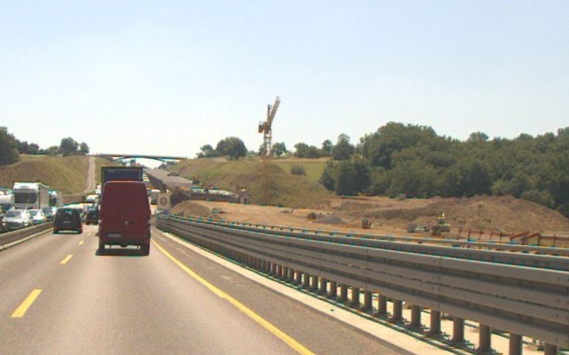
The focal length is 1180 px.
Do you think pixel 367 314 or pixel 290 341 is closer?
pixel 290 341

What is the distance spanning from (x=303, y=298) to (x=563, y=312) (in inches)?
427

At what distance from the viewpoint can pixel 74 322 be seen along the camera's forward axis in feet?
54.1

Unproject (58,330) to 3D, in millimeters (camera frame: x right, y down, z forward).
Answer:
(-2978, 1931, 15356)

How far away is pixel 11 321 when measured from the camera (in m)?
16.3

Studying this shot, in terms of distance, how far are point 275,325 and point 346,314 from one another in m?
1.70

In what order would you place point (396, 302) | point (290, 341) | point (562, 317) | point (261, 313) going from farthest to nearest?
point (261, 313) → point (396, 302) → point (290, 341) → point (562, 317)

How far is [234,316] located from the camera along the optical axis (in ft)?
59.5

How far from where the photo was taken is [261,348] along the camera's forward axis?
13.7m

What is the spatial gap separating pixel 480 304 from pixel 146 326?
5.00 metres

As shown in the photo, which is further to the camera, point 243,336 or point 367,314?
point 367,314

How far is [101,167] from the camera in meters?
71.6

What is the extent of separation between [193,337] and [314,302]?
574cm

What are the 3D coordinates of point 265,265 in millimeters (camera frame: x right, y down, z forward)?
(-525, 2291, 32284)

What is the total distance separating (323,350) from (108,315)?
5.04 meters

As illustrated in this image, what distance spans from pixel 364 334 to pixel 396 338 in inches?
47.7

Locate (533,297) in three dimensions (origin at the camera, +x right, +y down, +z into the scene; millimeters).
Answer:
(2313, 1070, 11329)

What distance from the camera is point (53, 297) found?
2092cm

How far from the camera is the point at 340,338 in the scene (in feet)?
49.8

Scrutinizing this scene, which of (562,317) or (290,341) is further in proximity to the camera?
(290,341)

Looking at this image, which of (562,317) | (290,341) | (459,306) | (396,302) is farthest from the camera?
(396,302)

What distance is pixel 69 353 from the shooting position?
12771mm

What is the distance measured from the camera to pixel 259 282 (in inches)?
1064
